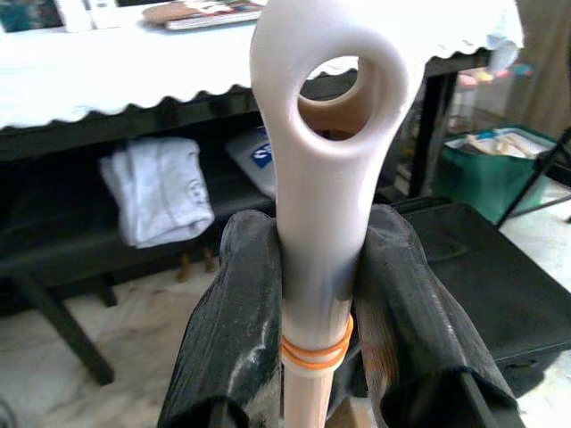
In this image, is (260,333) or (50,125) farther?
(50,125)

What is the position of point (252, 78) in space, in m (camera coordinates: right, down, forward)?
(-0.006, -0.023, 0.064)

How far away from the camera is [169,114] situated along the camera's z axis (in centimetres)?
60.0

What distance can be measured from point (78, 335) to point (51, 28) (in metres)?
0.600

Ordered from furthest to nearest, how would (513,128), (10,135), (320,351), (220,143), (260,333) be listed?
(513,128)
(220,143)
(10,135)
(320,351)
(260,333)

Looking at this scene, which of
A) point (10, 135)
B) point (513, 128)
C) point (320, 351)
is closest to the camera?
point (320, 351)

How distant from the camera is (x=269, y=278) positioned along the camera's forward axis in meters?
0.068

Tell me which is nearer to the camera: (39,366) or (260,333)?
(260,333)

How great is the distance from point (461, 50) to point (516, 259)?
1.561 feet

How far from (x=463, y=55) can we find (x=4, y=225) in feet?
3.109

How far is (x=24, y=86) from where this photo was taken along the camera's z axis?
51.2cm

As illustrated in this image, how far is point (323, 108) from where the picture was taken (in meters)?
0.074

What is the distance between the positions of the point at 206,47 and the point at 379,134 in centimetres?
57.5

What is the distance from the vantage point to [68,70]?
0.520 meters

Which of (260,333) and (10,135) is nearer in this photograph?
(260,333)

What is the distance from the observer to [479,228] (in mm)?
905

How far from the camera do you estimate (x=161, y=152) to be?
2.196ft

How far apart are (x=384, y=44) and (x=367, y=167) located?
2.1 cm

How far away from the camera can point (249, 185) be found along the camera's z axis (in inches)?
27.79

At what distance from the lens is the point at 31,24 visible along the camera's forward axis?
2.024ft

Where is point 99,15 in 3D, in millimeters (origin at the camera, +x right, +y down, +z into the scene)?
(-319, -327, 607)

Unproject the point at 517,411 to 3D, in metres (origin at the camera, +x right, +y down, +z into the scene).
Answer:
(0.036, 0.032, 0.056)

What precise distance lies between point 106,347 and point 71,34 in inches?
28.97
